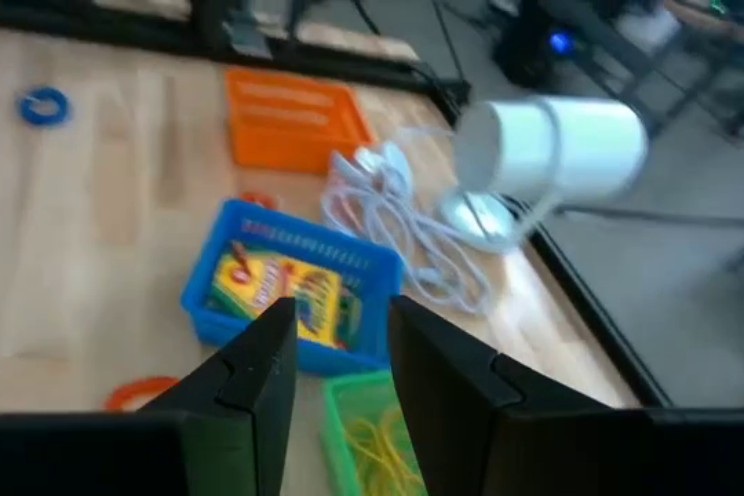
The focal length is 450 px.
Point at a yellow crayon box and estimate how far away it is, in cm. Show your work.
Position in the image: (261, 276)
Endpoints: (215, 270), (338, 311)
Apparent size = sqrt((338 - 215)^2 + (311 - 270)^2) = 130 px
Physical size: about 10.0 cm
Distance = focal length * physical size / apparent size = 450 * 10.0 / 130 = 34.6 cm
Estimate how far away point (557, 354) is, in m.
0.438
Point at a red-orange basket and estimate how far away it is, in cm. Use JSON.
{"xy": [298, 121], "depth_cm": 55.9}
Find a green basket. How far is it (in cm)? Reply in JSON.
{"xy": [358, 394], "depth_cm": 30.3}
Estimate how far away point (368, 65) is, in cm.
71.1
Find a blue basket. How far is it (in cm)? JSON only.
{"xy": [368, 263], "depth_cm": 38.1}
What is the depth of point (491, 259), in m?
0.502
